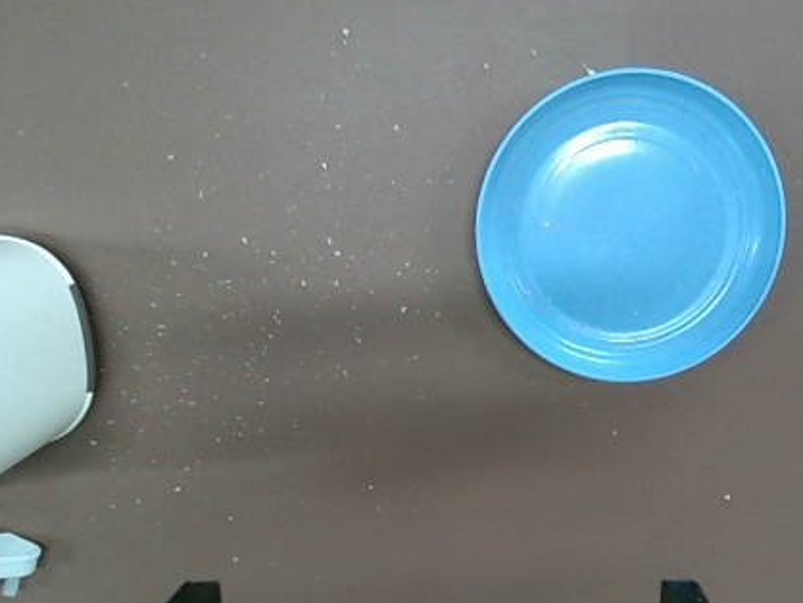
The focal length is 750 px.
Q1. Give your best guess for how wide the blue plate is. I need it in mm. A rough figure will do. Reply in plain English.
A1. The estimated width of the blue plate is 198 mm.

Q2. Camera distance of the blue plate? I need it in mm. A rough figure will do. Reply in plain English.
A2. By my estimate, the blue plate is 488 mm from the camera.

